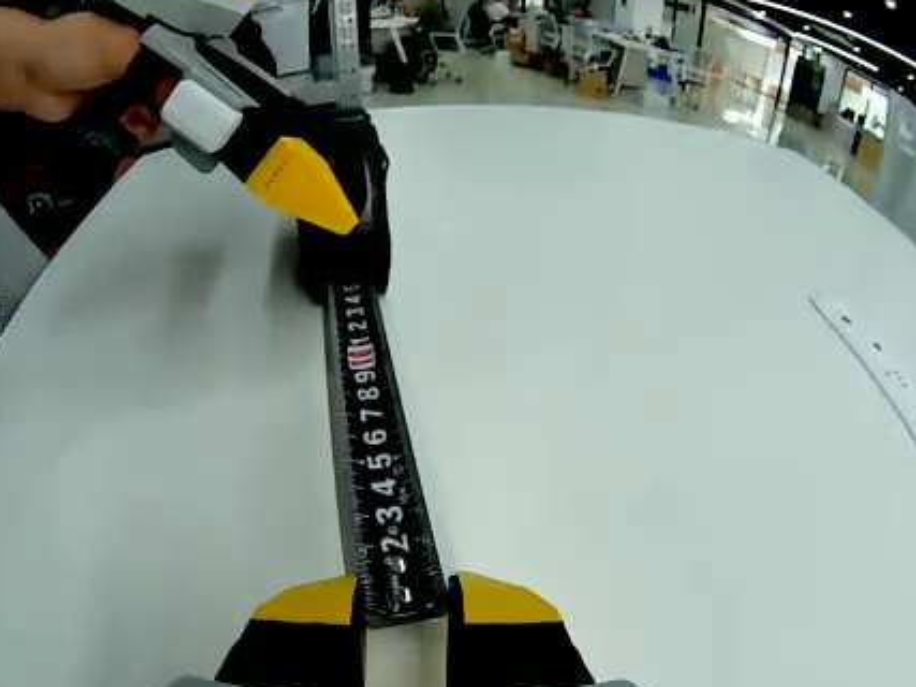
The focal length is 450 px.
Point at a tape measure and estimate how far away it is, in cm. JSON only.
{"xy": [387, 522], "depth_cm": 12.5}
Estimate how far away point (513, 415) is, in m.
0.177
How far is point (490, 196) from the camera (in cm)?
32.0
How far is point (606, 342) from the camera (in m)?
0.205
